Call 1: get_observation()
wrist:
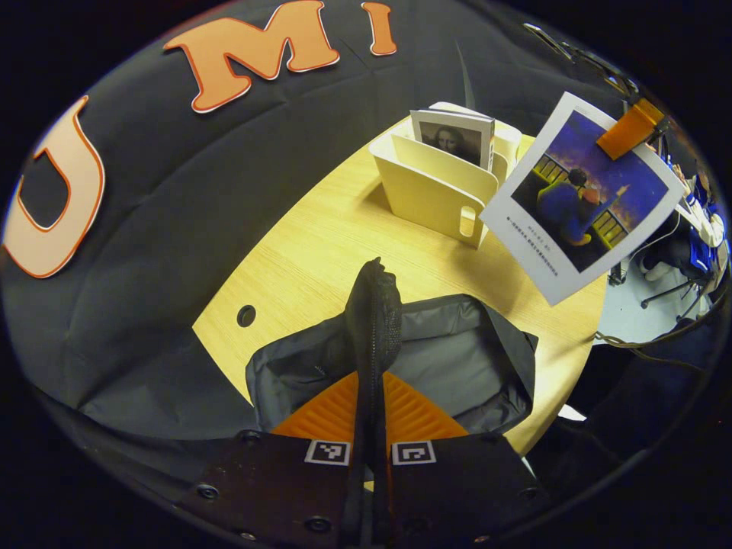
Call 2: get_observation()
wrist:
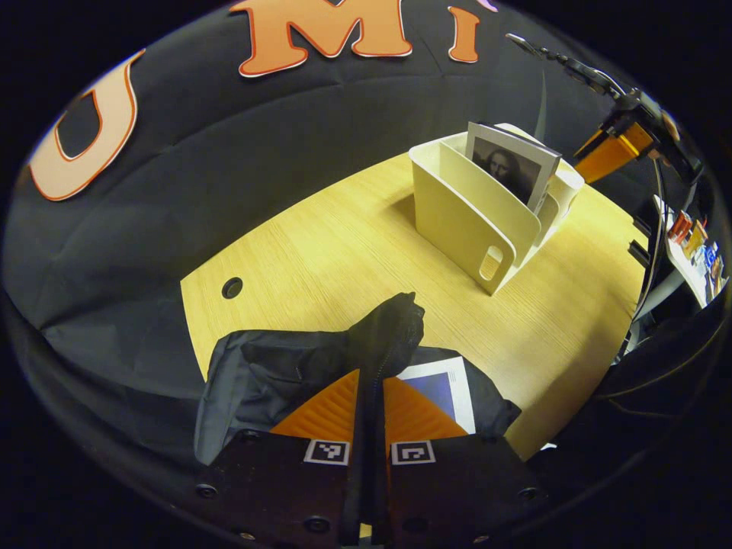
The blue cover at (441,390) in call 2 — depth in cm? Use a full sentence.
The scene depth at the blue cover at (441,390) in call 2 is 26.7 centimetres.
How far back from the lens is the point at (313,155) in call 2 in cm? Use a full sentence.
Measured from the camera, the point at (313,155) in call 2 is 49.5 centimetres away.
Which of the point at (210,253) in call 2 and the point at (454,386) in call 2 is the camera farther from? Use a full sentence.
From the camera's viewpoint, the farther of the point at (210,253) in call 2 and the point at (454,386) in call 2 is the point at (210,253) in call 2.
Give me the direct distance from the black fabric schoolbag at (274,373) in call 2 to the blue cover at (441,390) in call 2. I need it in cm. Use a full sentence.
The actual distance between the black fabric schoolbag at (274,373) in call 2 and the blue cover at (441,390) in call 2 is close to 22.6 centimetres.
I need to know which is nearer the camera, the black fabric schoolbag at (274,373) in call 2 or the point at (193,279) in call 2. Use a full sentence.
Of the black fabric schoolbag at (274,373) in call 2 and the point at (193,279) in call 2, nearest the camera position is the black fabric schoolbag at (274,373) in call 2.
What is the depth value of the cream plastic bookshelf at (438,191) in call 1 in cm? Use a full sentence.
Looking through the camera, the cream plastic bookshelf at (438,191) in call 1 is about 38.0 centimetres away.
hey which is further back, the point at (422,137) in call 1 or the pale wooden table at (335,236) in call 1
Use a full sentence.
Between the pale wooden table at (335,236) in call 1 and the point at (422,137) in call 1, the one that lies farther from the camera is the pale wooden table at (335,236) in call 1.
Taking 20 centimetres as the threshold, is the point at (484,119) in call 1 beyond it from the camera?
yes
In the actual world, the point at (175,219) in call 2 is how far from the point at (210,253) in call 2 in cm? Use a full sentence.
Taking depth into account, the point at (175,219) in call 2 and the point at (210,253) in call 2 are 15.6 centimetres apart.
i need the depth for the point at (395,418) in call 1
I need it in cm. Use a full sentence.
Relative to the camera, the point at (395,418) in call 1 sits at a depth of 8.9 centimetres.
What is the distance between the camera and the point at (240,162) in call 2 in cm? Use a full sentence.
The point at (240,162) in call 2 appears at a camera distance of 39.7 centimetres.
